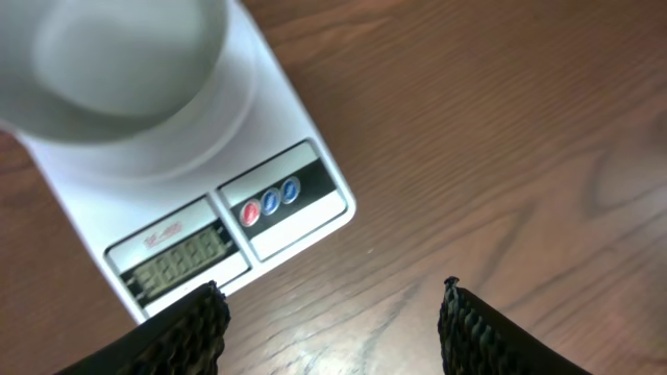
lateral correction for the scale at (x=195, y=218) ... Left
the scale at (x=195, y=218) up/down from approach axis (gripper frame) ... Down 35 mm
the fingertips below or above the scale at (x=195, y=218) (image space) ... Below
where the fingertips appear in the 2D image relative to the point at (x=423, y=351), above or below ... Above
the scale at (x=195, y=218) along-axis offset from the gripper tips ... 106 mm
